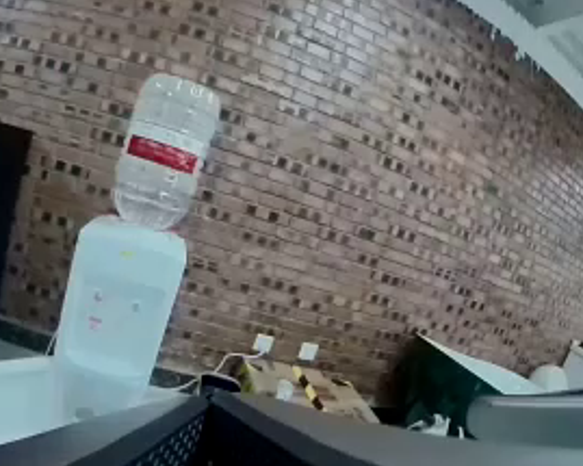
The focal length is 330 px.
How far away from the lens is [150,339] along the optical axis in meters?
0.815

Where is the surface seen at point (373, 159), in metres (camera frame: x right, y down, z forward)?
(0.384, -0.332, 1.526)

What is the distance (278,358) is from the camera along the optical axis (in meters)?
1.579

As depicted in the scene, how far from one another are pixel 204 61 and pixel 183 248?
2.626ft

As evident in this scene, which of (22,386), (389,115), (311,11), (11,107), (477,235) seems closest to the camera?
(22,386)

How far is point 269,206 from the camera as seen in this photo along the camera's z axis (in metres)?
1.408

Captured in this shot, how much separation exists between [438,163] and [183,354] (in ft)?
5.076

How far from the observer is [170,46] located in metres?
1.137

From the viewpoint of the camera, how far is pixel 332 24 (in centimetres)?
133.8

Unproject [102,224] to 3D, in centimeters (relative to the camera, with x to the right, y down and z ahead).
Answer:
(-49.8, -2.1, 77.3)

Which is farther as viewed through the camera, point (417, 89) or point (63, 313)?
point (417, 89)

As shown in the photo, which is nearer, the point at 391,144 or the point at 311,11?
the point at 311,11

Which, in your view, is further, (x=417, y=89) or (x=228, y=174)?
(x=417, y=89)

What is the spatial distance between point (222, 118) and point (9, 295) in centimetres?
125.1

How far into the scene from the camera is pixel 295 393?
134.7 centimetres

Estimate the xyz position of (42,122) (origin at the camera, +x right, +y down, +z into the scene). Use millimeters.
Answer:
(-983, -459, 1022)

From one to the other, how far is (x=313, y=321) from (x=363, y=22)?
4.629ft

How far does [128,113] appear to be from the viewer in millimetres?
1140

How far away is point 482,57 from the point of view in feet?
5.391

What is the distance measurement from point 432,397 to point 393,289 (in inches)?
21.84

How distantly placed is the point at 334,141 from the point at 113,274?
3.546 feet

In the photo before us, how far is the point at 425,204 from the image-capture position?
167.2cm

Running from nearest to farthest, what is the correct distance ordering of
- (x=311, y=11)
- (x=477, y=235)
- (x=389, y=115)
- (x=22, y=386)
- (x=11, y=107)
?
(x=22, y=386), (x=11, y=107), (x=311, y=11), (x=389, y=115), (x=477, y=235)
